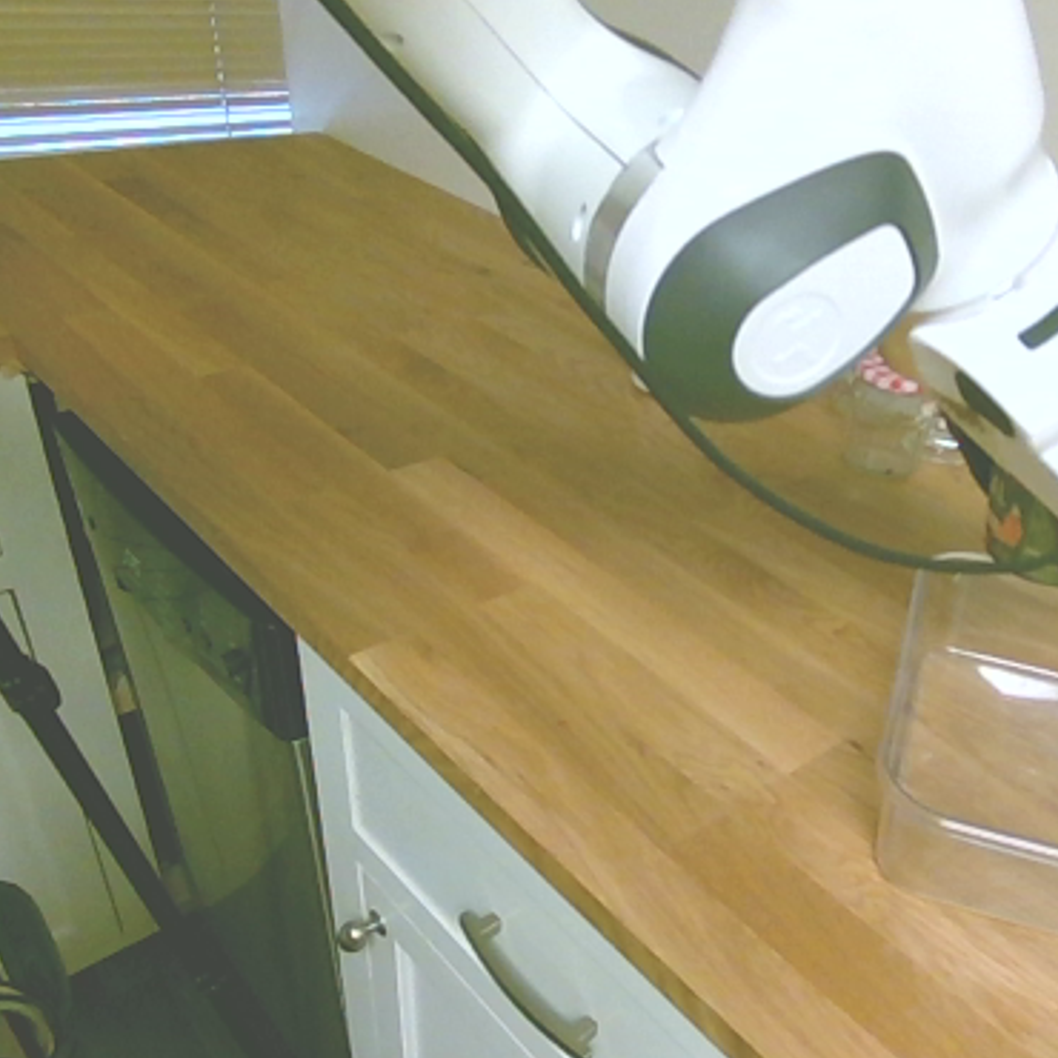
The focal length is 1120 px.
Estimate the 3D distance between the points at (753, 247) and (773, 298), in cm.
1.7
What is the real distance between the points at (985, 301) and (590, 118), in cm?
16.1
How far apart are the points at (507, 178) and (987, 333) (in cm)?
19.5
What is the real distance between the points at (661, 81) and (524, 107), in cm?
5.2
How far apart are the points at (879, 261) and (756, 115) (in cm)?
6.0
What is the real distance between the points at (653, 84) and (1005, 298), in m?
0.153
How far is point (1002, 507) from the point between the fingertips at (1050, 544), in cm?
3.4
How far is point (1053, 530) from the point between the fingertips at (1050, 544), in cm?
7.4
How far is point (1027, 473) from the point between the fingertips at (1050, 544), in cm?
13.2
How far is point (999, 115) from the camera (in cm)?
36.5
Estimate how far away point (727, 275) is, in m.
0.355
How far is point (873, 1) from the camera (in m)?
0.330
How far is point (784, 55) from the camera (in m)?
0.344
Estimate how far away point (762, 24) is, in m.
0.346
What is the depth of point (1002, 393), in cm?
42.0
